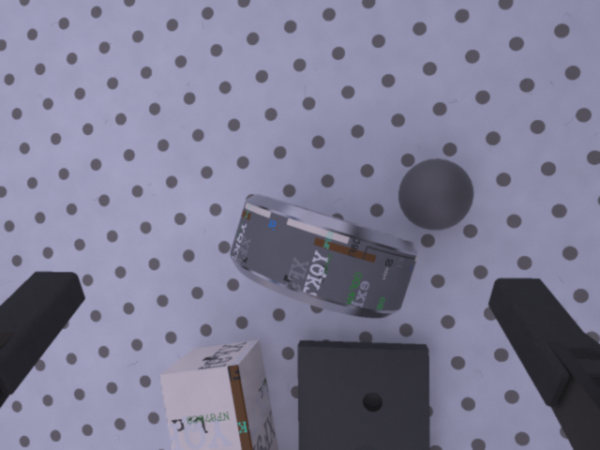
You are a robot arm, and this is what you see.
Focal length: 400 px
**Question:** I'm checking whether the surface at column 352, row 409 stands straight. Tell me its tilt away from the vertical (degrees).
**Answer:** 90

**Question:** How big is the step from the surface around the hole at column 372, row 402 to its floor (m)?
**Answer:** 0.007

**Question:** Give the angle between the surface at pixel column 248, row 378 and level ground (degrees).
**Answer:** 90

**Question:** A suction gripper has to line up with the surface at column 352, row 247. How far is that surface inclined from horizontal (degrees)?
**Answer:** 16

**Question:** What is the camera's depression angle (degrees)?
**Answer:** 82

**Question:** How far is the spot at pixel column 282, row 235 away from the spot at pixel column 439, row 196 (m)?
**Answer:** 0.083

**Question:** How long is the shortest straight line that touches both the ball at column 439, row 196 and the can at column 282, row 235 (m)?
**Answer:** 0.011

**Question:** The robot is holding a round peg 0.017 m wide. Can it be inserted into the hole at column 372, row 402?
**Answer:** no

